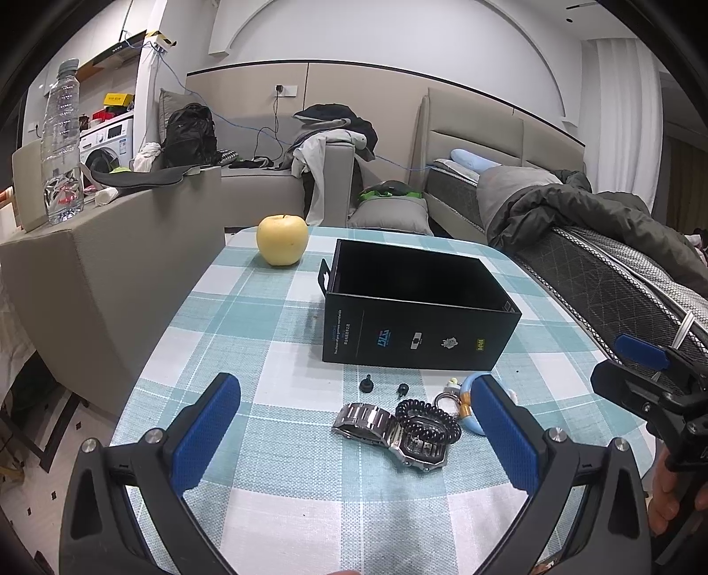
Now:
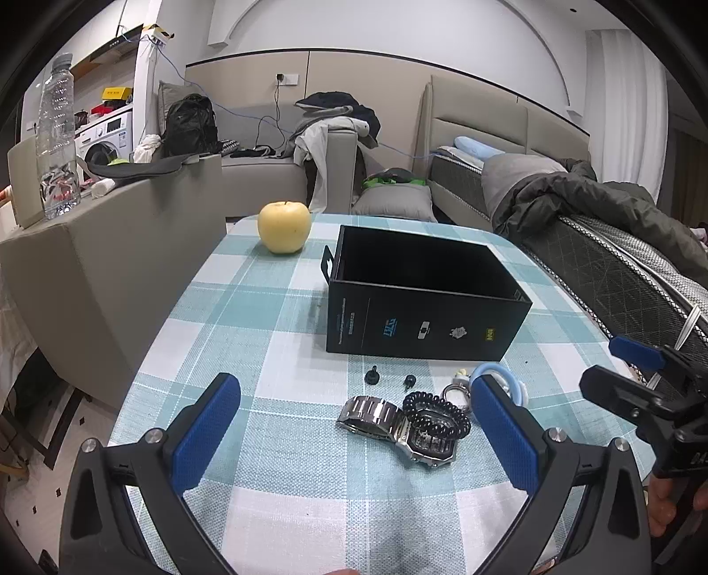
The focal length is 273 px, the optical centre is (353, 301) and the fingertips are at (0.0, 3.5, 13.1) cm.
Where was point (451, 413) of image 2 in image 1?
[442, 420]
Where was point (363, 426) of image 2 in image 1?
[357, 431]
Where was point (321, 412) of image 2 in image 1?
[317, 418]
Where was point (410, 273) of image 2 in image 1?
[404, 286]
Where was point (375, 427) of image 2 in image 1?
[369, 432]
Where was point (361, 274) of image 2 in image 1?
[356, 287]
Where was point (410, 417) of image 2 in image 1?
[403, 423]
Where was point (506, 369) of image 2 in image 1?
[497, 377]
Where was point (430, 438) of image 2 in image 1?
[422, 443]
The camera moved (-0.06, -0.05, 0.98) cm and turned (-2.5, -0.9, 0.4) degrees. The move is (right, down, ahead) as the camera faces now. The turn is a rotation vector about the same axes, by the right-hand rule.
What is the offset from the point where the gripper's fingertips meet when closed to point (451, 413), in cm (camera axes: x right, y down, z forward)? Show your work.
Match in image 1: (442, 420)
Lens distortion: too large to triangulate
Estimated depth ~ 17.6 cm
Right of the camera ~ 7.1 cm
Down from the camera ~ 8.1 cm
From the fingertips = (right, down, depth) - fingertips = (7.1, 8.1, 17.6) - (0.0, 3.5, 13.1) = (7.1, 4.6, 4.5) cm
If I closed now, would that point be between the fingertips? no
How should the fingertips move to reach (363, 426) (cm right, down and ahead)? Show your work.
Match in image 1: (357, 431)
Lens distortion: small
With the camera's turn undone = (357, 431) rotated by (2.5, 0.9, -0.4) degrees = (362, 417)
Shift in y = 417 - 426 = -9 px, too small to triangulate
Estimated depth ~ 16.5 cm
Right of the camera ~ 0.6 cm
Down from the camera ~ 8.1 cm
From the fingertips = (right, down, depth) - fingertips = (0.6, 8.1, 16.5) - (0.0, 3.5, 13.1) = (0.6, 4.6, 3.4) cm
If I closed now, would that point be between the fingertips? no
